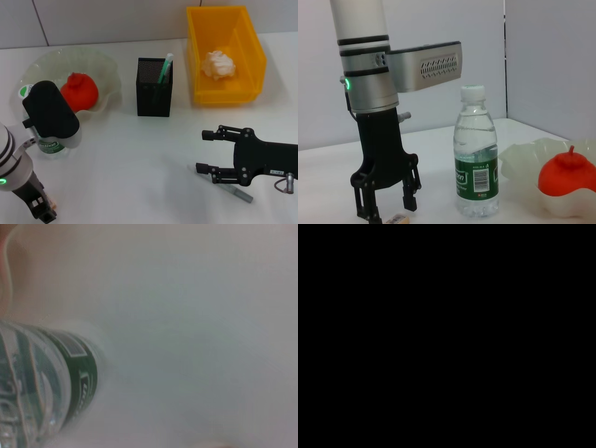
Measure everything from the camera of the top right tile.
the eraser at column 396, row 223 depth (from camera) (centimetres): 43
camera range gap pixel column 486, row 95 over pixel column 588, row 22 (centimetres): 31
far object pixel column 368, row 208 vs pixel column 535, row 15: pixel column 535, row 15
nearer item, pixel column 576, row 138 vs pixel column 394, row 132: pixel column 394, row 132
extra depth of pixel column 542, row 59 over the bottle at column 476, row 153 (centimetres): 38
